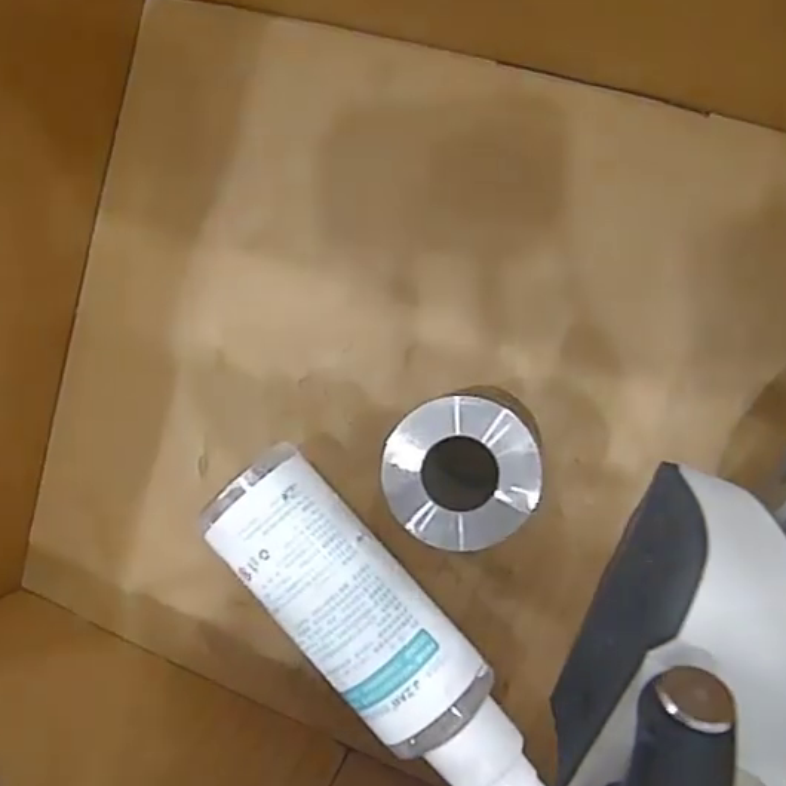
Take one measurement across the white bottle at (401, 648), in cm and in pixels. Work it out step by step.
Real span ≈ 3.7 cm
Endpoints: (345, 698), (442, 612)
Span in the image = sqrt((442 - 345)^2 + (698 - 612)^2) = 130 px
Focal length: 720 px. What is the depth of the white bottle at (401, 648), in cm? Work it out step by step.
Distance from the camera = focal length * real span / span in the image = 720 * 3.7 / 130 = 20.5 cm
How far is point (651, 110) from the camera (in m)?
0.191
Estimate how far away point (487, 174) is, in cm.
20.8
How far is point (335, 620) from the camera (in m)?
0.203
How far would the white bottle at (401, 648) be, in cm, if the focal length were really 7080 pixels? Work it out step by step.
Distance from the camera = focal length * real span / span in the image = 7080 * 3.7 / 130 = 201.5 cm
